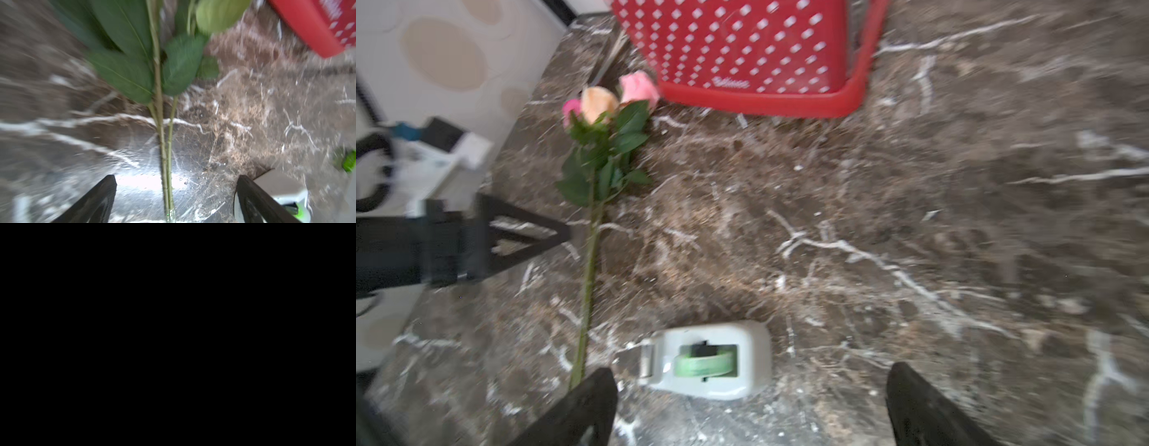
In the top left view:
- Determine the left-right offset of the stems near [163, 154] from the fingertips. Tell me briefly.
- 1.5 cm to the left, more or less.
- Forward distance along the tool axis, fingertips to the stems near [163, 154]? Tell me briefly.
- Roughly 4.6 cm ahead of the tips.
